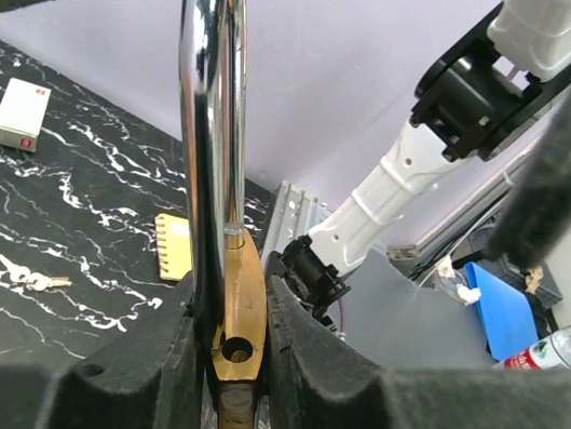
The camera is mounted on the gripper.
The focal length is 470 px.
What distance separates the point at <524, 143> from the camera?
0.768 metres
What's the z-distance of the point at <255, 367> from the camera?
0.102 metres
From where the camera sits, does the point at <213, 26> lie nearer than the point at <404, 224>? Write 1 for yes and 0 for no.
1
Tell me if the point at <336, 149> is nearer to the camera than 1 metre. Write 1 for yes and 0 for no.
1
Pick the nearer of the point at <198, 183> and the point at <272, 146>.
the point at <198, 183>
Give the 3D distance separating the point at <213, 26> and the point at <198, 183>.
0.030 metres
